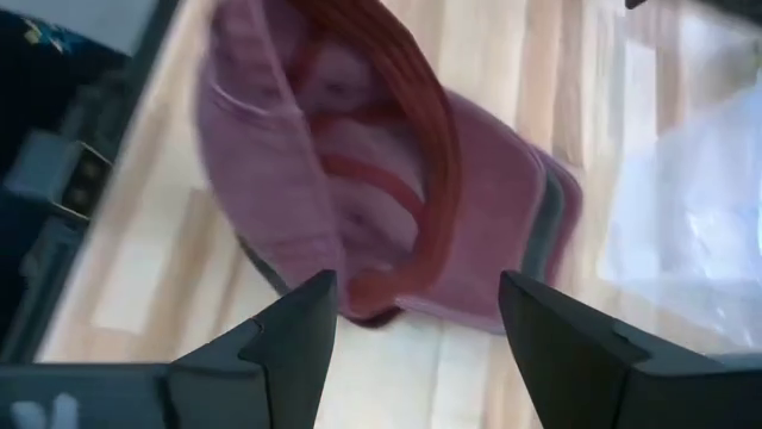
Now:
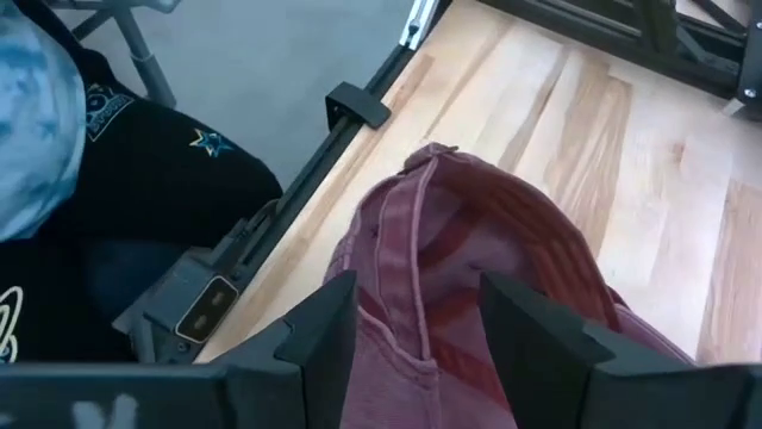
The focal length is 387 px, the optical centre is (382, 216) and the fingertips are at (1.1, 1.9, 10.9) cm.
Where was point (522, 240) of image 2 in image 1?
[366, 50]
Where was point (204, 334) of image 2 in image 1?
[88, 210]
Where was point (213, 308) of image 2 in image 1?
[90, 182]
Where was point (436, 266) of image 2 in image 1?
[300, 89]
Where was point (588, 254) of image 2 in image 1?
[420, 52]
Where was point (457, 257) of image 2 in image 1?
[313, 76]
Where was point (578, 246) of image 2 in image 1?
[411, 46]
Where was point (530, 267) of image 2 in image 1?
[379, 77]
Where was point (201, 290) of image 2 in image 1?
[70, 160]
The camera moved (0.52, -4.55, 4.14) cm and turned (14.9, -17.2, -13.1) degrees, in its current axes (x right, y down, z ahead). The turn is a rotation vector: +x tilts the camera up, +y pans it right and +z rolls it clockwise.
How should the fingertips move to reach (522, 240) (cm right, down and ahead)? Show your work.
In image 1: (366, 50)
Lens distortion: small
Corrected for the turn = (366, 50) rotated by (-14.9, 17.2, 13.1) degrees = (507, 168)
Shift in y = 168 - 240 = -72 px
Pixels from centre = 168 - 216 = -48 px
Depth = (focal length * move down - pixels from centre * move ahead) / shift = (387 * (-4.55) - (-48) * 4.14) / (-72) = (-1760.85 - (-198.72)) / (-72) = -1562.13 / (-72) = 21.7 cm
Right of the camera = (x - centre x) * depth / focal length = (522 - 382) * 21.7 / 387 = 7.9 cm
Down from the camera = (y - centre y) * depth / focal length = (240 - 216) * 21.7 / 387 = 1.3 cm
From the fingertips = (right, down, depth) - fingertips = (7.9, 1.3, 21.7) - (1.1, 1.9, 10.9) = (6.8, -0.6, 10.8) cm
Would the fingertips close on that exact spot? no
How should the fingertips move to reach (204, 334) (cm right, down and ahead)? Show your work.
In image 1: (88, 210)
Lens distortion: small
Corrected for the turn = (88, 210) rotated by (-14.9, 17.2, 13.1) degrees = (236, 260)
Shift in y = 260 - 334 = -74 px
Pixels from centre = 260 - 216 = 44 px
Depth = (focal length * move down - pixels from centre * move ahead) / shift = (387 * (-4.55) - 44 * 4.14) / (-74) = (-1760.85 - 182.16) / (-74) = -1943.01 / (-74) = 26.3 cm
Right of the camera = (x - centre x) * depth / focal length = (204 - 382) * 26.3 / 387 = -12.1 cm
Down from the camera = (y - centre y) * depth / focal length = (334 - 216) * 26.3 / 387 = 8.0 cm
From the fingertips = (right, down, depth) - fingertips = (-12.1, 8.0, 26.3) - (1.1, 1.9, 10.9) = (-13.2, 6.1, 15.4) cm
Would the fingertips close on that exact spot? no
